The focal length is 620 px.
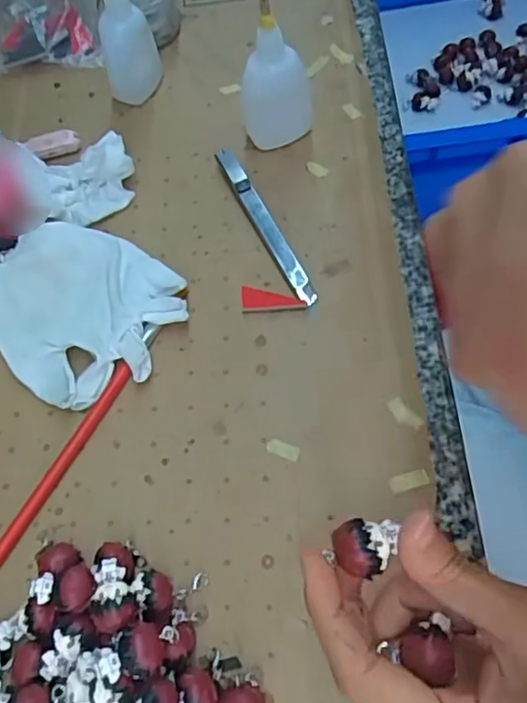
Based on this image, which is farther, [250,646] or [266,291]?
[266,291]

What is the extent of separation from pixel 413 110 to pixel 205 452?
0.57m

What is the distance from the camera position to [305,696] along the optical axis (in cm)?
28.2

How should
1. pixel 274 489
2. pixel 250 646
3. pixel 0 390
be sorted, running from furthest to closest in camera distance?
pixel 0 390 → pixel 274 489 → pixel 250 646

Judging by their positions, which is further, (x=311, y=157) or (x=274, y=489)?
(x=311, y=157)

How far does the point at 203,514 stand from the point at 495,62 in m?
0.69

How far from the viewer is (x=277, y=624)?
0.29m

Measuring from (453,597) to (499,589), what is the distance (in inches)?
0.60

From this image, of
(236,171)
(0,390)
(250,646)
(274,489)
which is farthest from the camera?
(236,171)

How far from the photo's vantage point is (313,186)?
39.9cm

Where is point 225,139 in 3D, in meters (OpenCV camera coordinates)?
(-0.026, -0.145, 0.416)

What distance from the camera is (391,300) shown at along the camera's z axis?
365 mm

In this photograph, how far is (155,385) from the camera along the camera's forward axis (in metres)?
0.35

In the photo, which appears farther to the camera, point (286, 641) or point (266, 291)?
point (266, 291)

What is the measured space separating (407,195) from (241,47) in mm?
180

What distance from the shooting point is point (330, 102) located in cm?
42.5

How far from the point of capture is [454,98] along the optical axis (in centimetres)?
73.8

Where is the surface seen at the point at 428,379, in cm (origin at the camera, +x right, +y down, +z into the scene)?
(9.0, 1.5, 34.8)

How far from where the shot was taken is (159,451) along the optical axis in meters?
0.33

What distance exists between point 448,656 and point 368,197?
0.875ft

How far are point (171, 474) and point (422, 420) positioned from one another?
0.13 m

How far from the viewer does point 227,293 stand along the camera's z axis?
1.211 ft

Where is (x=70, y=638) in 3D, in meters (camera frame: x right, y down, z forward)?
(-0.086, 0.128, 0.280)
